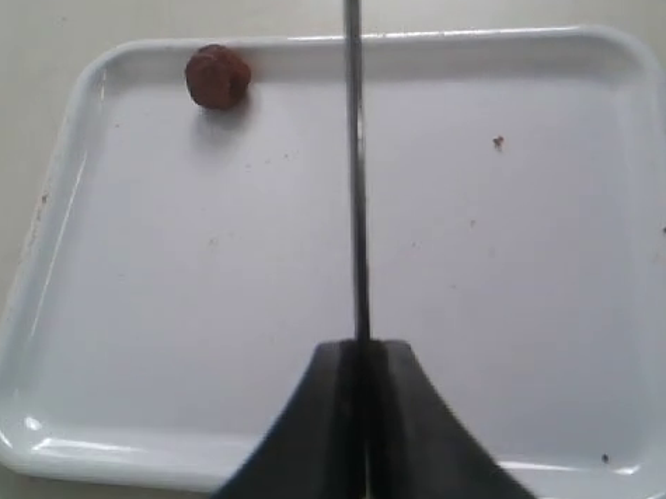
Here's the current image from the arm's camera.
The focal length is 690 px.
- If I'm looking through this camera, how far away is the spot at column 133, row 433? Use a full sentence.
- The camera sees the spot at column 133, row 433 at a depth of 26 centimeters.
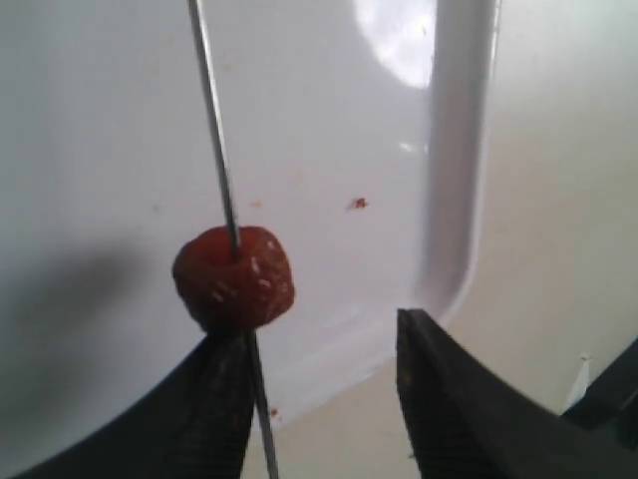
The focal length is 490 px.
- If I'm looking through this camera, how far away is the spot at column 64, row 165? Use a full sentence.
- The camera sees the spot at column 64, row 165 at a depth of 10 centimeters.
